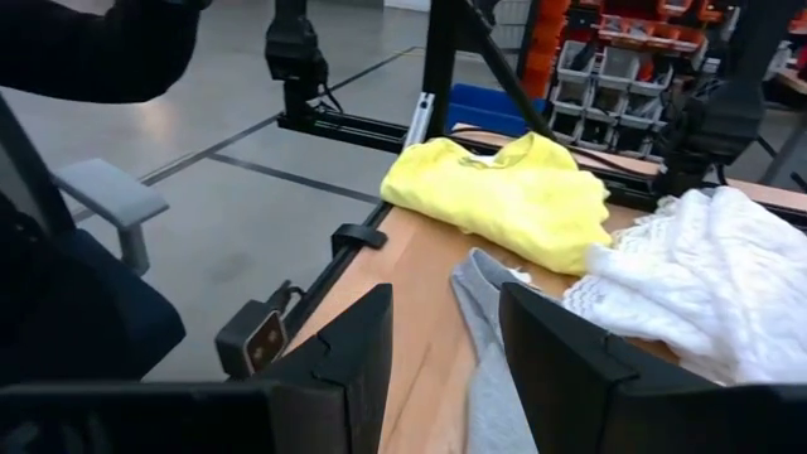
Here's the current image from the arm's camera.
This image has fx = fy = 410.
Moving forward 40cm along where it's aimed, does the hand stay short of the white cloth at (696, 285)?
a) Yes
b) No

b)

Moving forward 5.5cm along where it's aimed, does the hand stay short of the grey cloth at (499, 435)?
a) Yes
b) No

a)

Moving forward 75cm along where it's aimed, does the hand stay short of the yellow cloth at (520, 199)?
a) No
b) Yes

a)

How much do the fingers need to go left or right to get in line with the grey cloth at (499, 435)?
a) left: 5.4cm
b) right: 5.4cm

b)

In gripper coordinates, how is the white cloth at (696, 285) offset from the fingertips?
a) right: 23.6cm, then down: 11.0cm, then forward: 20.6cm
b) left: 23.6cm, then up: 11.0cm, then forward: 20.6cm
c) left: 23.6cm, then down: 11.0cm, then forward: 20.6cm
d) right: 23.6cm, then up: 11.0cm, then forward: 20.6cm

a)

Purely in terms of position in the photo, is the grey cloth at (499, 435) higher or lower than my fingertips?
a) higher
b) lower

b)

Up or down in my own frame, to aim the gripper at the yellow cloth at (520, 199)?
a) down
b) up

a)

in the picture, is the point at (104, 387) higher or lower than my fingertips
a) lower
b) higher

a)

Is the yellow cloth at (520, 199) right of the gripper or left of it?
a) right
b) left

a)

